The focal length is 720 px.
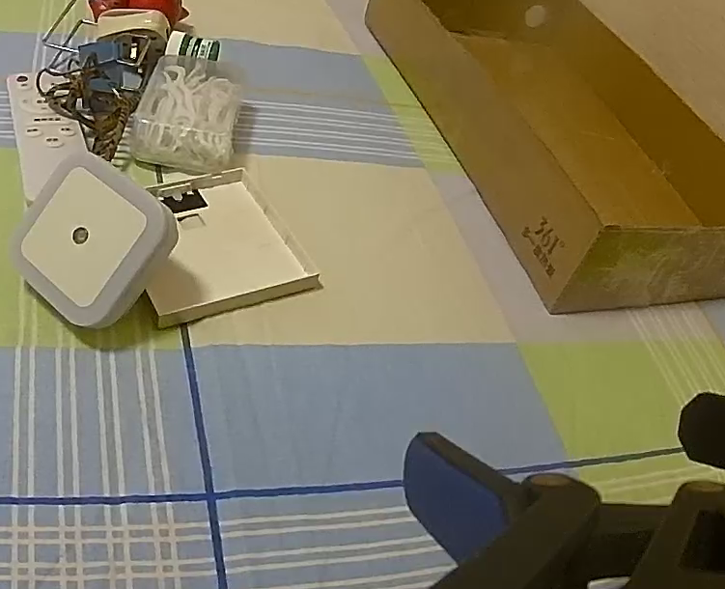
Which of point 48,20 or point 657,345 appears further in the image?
point 48,20

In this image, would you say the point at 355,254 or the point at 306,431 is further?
the point at 355,254

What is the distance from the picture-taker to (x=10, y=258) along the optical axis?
12.43 inches

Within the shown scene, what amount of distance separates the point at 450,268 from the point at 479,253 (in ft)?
0.09

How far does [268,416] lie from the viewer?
30.4 centimetres

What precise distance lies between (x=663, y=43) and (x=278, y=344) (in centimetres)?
51.2

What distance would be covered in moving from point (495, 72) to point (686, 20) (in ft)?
0.67

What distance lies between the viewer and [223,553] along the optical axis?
0.26m

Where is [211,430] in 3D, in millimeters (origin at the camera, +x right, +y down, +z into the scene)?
(-61, 56, 290)

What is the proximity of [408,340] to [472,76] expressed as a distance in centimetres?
19.4

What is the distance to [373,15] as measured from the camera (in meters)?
0.59

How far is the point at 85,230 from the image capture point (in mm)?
292

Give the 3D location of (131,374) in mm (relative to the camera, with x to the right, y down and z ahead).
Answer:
(-98, 35, 296)

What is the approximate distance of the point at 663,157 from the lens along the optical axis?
56.6 centimetres

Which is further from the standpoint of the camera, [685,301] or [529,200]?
[685,301]

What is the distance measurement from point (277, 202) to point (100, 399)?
0.17 meters

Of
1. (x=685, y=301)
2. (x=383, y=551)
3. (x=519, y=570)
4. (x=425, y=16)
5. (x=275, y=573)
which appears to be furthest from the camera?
(x=425, y=16)

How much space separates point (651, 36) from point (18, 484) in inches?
25.86

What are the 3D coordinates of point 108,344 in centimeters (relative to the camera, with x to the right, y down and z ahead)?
(-11.1, 2.2, 30.3)

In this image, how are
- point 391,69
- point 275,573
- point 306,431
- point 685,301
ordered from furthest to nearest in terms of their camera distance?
1. point 391,69
2. point 685,301
3. point 306,431
4. point 275,573

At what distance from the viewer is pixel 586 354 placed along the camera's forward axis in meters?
0.39

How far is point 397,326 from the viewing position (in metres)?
0.36

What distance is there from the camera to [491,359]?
36.8cm
